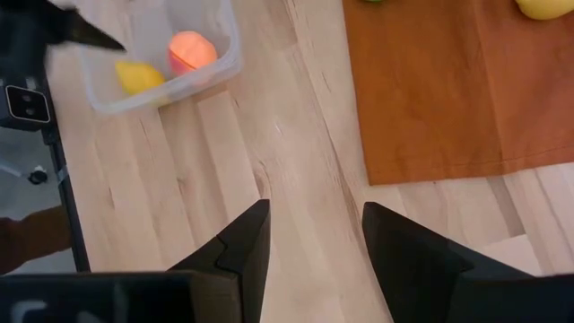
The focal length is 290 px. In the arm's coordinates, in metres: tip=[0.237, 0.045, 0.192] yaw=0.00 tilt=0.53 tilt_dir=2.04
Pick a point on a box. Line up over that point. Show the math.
Box: pixel (153, 54)
Going straight down, the gripper lands at: (343, 202)
Offset right in the image ≈ -0.226 m
Offset up in the image ≈ 0.180 m
Image right, in the arm's axes = (cos(yaw), sin(yaw)) = (cos(0.00), sin(0.00)) = (1.000, 0.000)
Image up, in the arm's axes = (-sin(yaw), cos(yaw)) = (0.000, 1.000)
Move = offset right · image right + offset up · image up = -0.226 · (1.000, 0.000) + 0.180 · (0.000, 1.000) = (-0.226, 0.180) m
Target = tip + move = (0.237, 0.045) + (-0.226, 0.180) = (0.011, 0.225) m
Distance to move = √((-0.226)² + 0.180²) = 0.289 m
Lined up before the move (within 0.02 m)? 0.289 ≥ 0.02, so no
